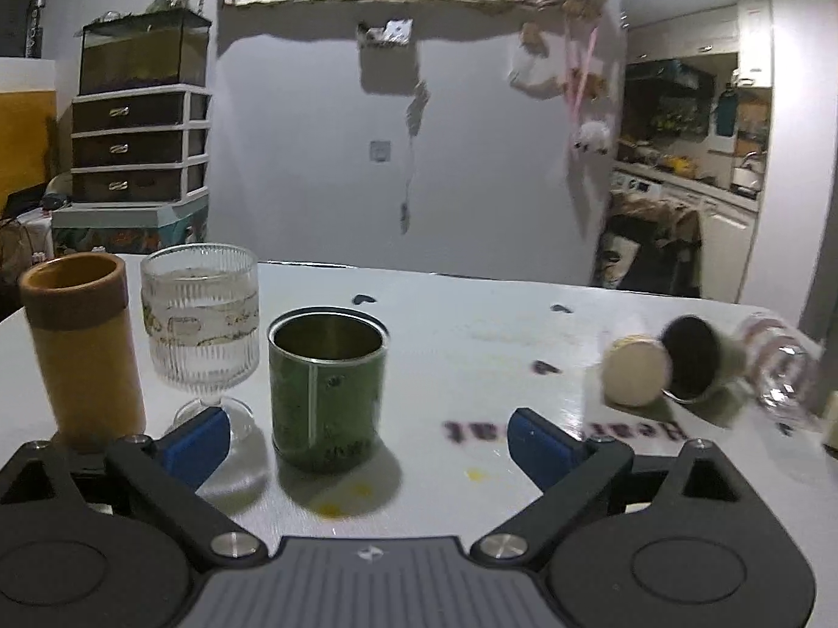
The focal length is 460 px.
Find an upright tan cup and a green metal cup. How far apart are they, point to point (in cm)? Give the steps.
Upright tan cup: at (81, 350), depth ≈ 22.8 cm
Green metal cup: at (328, 390), depth ≈ 25.0 cm
Gap in the image plane ≈ 14.7 cm
Depth gap = 25.0 - 22.8 = 2.2 cm
Total distance = sqrt(gap in the image plane^2 + depth gap^2) = sqrt(14.7^2 + 2.2^2) = 14.9 cm
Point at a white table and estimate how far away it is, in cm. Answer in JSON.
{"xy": [462, 326], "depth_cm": 49.0}
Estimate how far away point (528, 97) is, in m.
1.064
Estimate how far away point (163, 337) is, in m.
0.242
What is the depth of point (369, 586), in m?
0.053
